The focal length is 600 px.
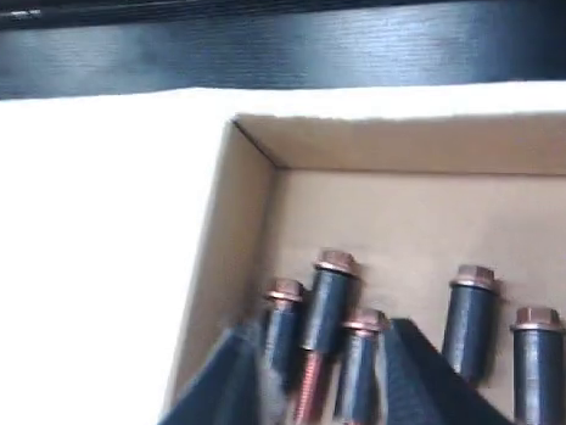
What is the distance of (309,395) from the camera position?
0.700 feet

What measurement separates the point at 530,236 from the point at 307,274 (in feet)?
0.273

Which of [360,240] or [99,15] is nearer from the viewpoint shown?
[360,240]

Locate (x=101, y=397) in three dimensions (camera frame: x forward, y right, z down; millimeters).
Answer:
(243, -71, 73)

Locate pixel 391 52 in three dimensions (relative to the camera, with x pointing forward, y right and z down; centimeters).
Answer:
(25.5, 4.7, -6.8)

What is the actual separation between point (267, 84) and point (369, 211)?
7.9 centimetres

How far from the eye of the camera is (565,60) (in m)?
0.230

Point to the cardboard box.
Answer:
[214, 264]

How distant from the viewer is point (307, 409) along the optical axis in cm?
21.2

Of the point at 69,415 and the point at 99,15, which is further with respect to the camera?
the point at 99,15

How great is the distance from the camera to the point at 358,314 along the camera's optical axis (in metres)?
0.217

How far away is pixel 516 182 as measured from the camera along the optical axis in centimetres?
22.0

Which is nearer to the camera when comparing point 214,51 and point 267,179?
point 267,179

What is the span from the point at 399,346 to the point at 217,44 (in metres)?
0.209

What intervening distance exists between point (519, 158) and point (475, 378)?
0.078 m

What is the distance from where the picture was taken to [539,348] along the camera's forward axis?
0.627ft

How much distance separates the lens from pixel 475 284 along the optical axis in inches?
7.98

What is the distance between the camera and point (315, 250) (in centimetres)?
23.4
